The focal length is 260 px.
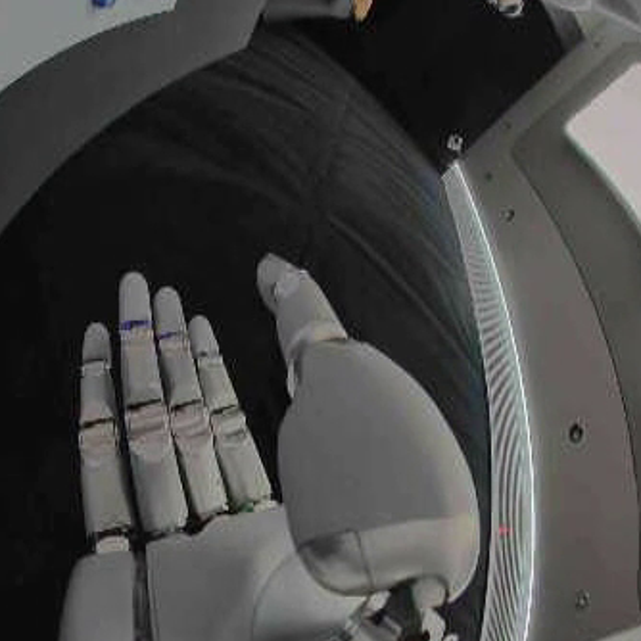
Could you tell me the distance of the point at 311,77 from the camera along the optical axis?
162.3 centimetres

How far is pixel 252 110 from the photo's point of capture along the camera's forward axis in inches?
40.66

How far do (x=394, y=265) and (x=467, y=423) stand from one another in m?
0.706

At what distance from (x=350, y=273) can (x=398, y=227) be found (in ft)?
1.974

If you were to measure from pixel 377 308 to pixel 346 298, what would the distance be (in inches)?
6.23

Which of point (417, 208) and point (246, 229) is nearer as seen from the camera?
point (246, 229)

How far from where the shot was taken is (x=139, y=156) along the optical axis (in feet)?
2.041

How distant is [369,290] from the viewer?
101.0cm

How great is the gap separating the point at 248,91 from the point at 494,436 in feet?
6.185

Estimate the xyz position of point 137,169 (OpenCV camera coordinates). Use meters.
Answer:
(-0.527, -0.383, 0.603)

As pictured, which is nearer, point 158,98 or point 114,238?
point 114,238

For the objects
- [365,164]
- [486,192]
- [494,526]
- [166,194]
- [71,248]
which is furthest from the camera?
[486,192]

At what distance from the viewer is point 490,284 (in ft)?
5.621

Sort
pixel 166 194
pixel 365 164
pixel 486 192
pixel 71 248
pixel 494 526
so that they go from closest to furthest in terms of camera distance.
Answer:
pixel 71 248, pixel 166 194, pixel 494 526, pixel 365 164, pixel 486 192

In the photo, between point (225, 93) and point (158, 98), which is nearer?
point (158, 98)

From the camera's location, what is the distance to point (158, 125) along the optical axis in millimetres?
705

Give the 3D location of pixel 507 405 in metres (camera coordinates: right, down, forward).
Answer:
(1.093, 0.354, 1.260)

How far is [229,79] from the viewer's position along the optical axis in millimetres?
1042

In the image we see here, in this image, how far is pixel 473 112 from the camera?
219.3 centimetres

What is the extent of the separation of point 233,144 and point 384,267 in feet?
2.456

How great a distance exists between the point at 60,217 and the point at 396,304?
1.190 meters

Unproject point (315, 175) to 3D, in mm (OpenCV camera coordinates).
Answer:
(-9, -515, 1094)

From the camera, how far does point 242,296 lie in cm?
66.8
